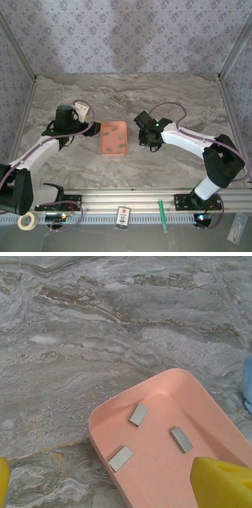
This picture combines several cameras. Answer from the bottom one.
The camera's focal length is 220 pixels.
<question>How far are the fingers' ends from the flat orange tray @ (165, 487)?</question>
<answer>From the fingertips, the distance to the flat orange tray @ (165, 487) comes to 0.156 m.</answer>
